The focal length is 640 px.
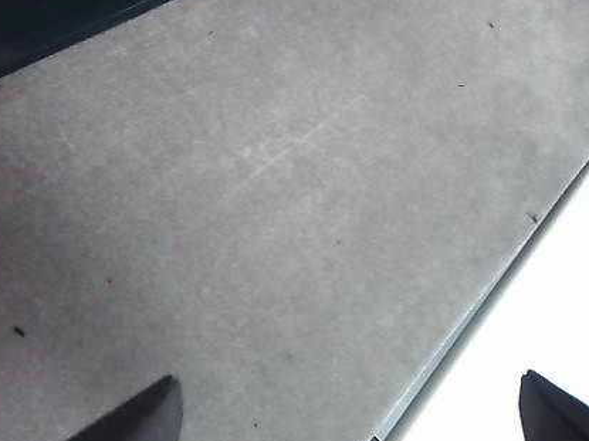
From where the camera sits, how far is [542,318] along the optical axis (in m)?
0.403

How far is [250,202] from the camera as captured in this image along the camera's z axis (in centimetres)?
35.4

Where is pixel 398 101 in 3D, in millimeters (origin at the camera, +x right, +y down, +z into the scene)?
(69, -79, 424)

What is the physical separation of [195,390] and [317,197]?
129mm

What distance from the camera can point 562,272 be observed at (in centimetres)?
42.4

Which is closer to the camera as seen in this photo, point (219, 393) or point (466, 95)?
point (219, 393)

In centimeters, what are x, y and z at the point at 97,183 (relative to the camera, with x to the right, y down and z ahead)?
(-9.6, -1.8, 32.6)

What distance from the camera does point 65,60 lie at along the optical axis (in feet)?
1.134

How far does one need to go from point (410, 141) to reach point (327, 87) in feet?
0.212

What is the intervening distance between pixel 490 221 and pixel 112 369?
9.87 inches

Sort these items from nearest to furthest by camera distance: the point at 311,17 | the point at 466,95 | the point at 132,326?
the point at 132,326 → the point at 311,17 → the point at 466,95

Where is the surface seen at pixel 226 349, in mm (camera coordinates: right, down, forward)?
(-33, 64, 319)

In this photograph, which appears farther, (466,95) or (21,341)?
(466,95)

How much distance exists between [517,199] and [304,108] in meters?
0.162

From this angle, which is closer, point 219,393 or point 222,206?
point 219,393

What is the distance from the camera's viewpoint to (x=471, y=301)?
386mm

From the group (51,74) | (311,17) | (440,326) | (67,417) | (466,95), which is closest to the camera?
(67,417)

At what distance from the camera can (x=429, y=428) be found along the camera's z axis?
13.57 inches

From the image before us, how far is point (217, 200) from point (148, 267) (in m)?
0.053

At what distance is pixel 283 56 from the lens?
0.401 metres

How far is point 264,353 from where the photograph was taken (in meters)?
0.326

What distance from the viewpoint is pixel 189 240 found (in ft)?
1.094

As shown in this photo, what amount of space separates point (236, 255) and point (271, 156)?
6.5 centimetres
